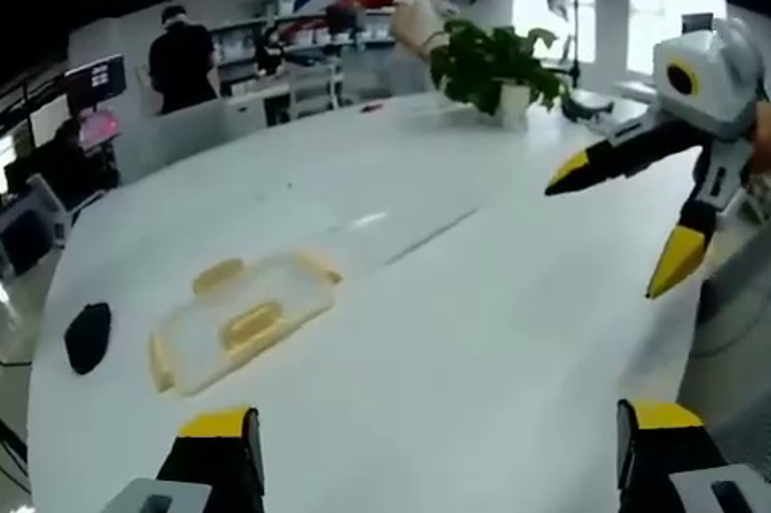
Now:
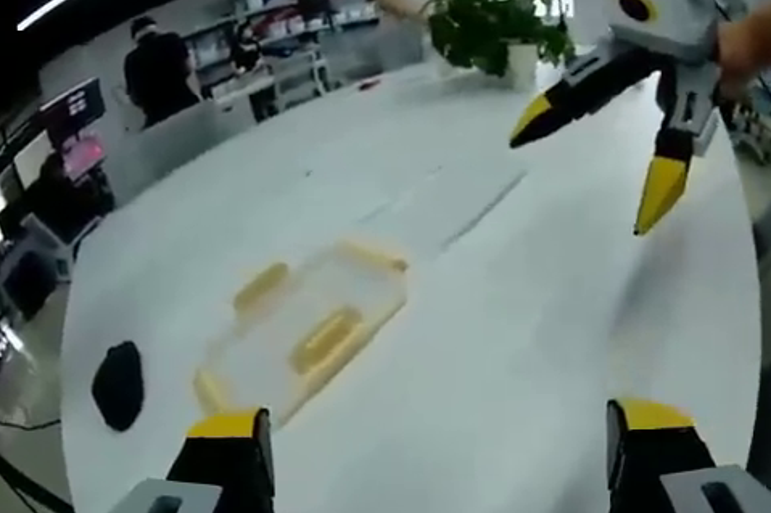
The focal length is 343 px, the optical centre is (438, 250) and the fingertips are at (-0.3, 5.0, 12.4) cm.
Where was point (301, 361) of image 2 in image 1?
[229, 339]
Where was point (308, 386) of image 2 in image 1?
[231, 361]
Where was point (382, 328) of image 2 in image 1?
[303, 326]
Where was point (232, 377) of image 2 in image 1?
[178, 345]
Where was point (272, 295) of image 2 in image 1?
[226, 284]
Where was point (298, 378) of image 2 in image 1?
[224, 353]
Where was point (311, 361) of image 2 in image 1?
[236, 340]
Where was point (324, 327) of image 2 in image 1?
[250, 314]
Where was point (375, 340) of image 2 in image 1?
[295, 335]
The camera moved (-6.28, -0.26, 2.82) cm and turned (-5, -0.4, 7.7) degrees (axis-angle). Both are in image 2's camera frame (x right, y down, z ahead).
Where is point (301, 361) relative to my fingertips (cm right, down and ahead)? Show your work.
Same point in image 1: (229, 339)
Lens distortion: too large to triangulate
Depth by eye ≈ 19.9 cm
Right of the camera ≈ -8.8 cm
Down from the camera ≈ 7.1 cm
Offset = (right, down, depth) - fingertips = (-8.8, 7.1, 19.9) - (-0.3, 5.0, 12.4) = (-8.5, 2.1, 7.5) cm
Would the fingertips close on that exact spot? no
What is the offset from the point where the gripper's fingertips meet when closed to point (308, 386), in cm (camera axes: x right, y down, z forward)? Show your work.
Same point in image 1: (231, 361)
Lens distortion: too large to triangulate
Depth by eye ≈ 20.3 cm
Right of the camera ≈ -8.7 cm
Down from the camera ≈ 9.0 cm
Offset = (right, down, depth) - fingertips = (-8.7, 9.0, 20.3) - (-0.3, 5.0, 12.4) = (-8.4, 4.0, 7.9) cm
Would the fingertips close on that exact spot? no
